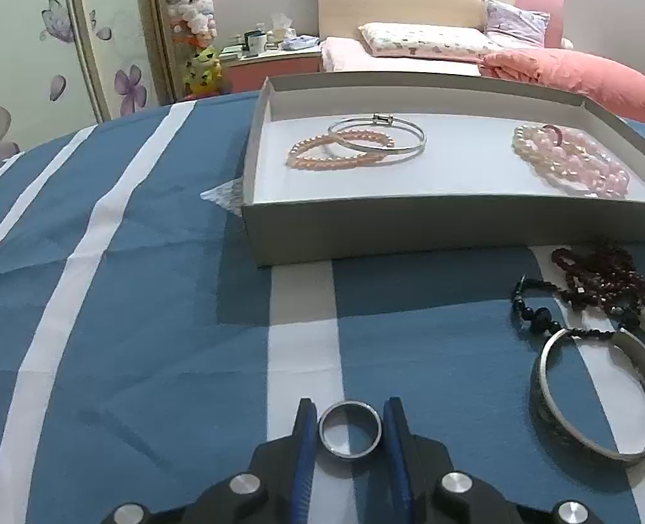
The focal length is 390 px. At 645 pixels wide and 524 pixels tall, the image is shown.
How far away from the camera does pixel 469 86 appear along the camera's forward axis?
319 millimetres

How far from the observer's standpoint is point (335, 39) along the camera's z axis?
1.854 meters

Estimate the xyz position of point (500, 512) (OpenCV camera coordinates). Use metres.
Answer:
(0.034, 0.047, 0.057)

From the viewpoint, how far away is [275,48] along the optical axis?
1787mm

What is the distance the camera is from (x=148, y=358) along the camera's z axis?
0.146m

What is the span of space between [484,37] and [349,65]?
820 millimetres

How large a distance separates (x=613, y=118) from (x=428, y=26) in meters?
1.908

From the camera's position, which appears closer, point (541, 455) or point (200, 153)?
point (541, 455)

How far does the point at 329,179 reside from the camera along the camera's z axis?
0.770 ft

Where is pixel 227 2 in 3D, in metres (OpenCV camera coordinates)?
(-0.549, -1.467, 1.757)

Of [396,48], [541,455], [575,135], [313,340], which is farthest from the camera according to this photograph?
[396,48]

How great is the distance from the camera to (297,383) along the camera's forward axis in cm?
13.5

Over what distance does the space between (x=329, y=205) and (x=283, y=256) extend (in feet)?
0.111

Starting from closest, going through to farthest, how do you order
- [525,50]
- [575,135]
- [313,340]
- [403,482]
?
[403,482] → [313,340] → [575,135] → [525,50]

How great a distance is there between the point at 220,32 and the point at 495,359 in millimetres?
2292

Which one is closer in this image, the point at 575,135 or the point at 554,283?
the point at 554,283

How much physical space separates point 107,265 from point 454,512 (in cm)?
20.3

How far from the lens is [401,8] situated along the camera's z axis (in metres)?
1.784

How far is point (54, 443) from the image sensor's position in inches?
4.60

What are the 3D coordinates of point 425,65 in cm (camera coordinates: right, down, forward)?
(43.4, -89.5, 152.7)

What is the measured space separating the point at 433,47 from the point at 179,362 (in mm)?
1870

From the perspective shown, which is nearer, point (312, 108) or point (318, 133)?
point (318, 133)

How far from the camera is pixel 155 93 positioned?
1844 millimetres
